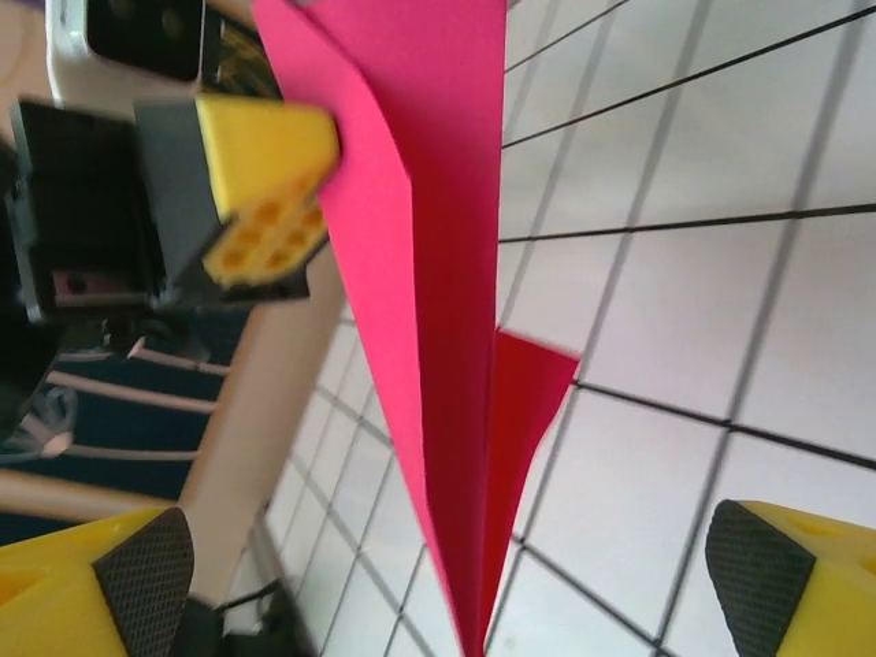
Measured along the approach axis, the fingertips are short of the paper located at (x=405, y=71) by 8.9 cm.
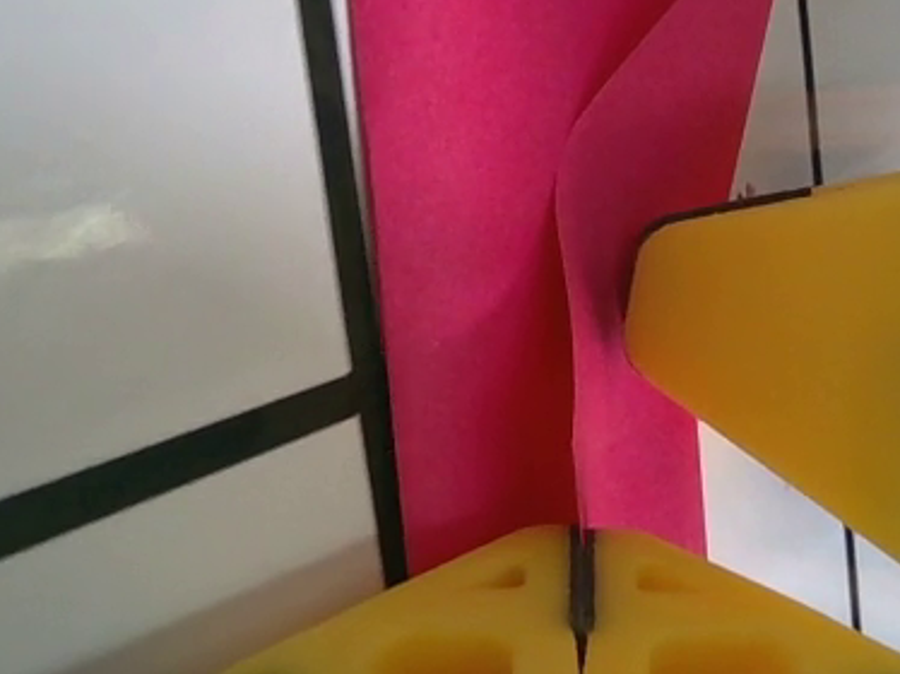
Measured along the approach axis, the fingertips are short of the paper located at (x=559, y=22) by 3.5 cm.
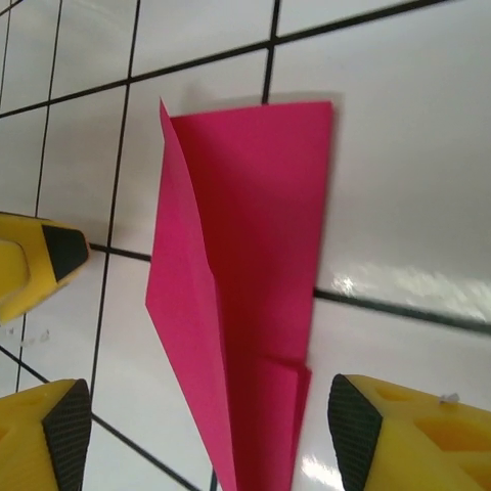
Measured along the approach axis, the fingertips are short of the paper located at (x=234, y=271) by 8.2 cm.
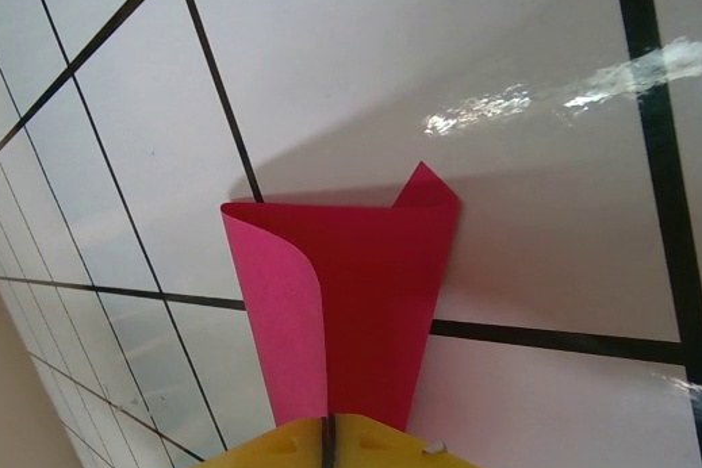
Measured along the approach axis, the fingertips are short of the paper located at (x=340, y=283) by 2.6 cm.
